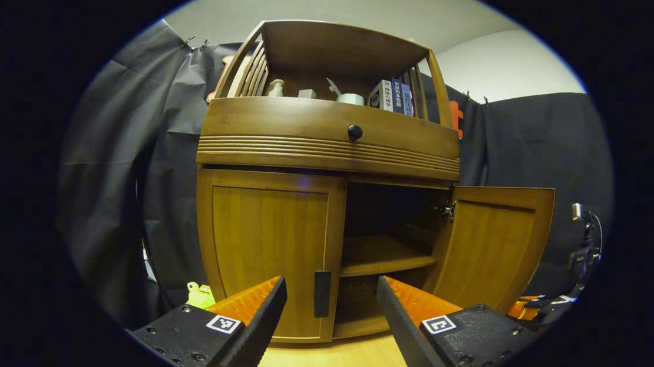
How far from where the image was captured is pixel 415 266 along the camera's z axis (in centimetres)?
37.3

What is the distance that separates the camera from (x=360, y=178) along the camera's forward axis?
13.86 inches

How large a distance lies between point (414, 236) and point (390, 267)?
0.191 meters

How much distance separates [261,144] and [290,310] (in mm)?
413

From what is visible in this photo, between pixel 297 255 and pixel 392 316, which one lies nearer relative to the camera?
pixel 392 316

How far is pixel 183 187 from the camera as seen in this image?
584 millimetres

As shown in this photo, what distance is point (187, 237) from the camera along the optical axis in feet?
1.906

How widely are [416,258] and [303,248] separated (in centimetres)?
29.2

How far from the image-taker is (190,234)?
0.592m

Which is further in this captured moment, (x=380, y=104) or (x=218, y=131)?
(x=380, y=104)

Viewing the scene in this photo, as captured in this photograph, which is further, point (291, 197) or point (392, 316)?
point (291, 197)

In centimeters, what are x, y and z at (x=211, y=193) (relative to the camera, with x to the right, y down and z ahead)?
(-21.1, 1.9, 29.9)

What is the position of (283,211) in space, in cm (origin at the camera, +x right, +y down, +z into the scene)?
(-7.7, 5.6, 32.4)

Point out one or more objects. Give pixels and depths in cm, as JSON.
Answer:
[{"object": "wooden shelf", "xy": [385, 256], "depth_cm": 44.1}, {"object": "brown wooden double-door shoe cabinet", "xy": [327, 149], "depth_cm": 32.6}, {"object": "round black knob", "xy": [356, 132], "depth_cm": 32.0}]

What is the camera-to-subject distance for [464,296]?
0.276 metres

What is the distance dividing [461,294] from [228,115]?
0.669 metres

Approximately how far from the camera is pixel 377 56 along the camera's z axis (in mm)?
548

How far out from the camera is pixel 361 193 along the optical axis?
67.3cm
